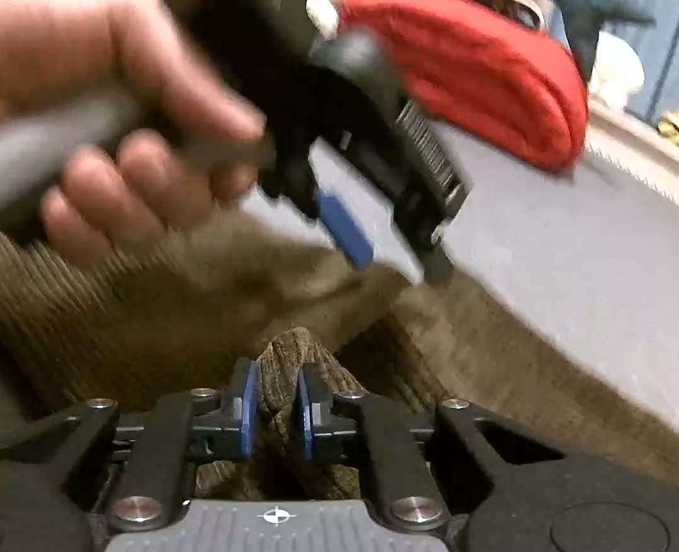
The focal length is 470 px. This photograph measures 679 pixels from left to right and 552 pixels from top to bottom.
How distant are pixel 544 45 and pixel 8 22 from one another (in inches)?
39.14

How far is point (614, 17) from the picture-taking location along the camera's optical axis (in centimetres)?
80.1

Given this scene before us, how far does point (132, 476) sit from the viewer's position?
63 millimetres

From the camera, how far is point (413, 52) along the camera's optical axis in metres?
0.910

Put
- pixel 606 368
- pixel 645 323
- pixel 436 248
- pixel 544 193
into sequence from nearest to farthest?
1. pixel 436 248
2. pixel 606 368
3. pixel 645 323
4. pixel 544 193

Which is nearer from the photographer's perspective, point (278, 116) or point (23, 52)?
point (23, 52)

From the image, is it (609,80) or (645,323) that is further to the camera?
(609,80)

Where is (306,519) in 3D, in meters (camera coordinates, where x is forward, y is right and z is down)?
(0.058, -0.004, 0.033)

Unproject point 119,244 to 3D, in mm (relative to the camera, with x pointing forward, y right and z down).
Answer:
(146, -73, -10)

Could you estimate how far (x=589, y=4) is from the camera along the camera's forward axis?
82.0 centimetres

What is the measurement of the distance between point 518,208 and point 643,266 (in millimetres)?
238

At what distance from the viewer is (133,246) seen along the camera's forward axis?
0.490ft

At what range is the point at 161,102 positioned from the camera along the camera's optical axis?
0.420ft

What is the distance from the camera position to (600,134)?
1258 millimetres

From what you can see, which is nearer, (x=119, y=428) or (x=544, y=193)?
(x=119, y=428)

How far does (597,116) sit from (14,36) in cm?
150.9

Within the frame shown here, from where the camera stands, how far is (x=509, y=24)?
2.753 ft

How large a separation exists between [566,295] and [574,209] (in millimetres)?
326

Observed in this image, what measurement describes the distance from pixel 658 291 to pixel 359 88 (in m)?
0.646

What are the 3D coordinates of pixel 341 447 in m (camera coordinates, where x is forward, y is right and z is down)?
(0.091, 0.001, 0.034)

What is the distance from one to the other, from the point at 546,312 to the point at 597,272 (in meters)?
0.187

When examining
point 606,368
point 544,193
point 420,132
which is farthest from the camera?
point 544,193

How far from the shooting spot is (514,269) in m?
0.498
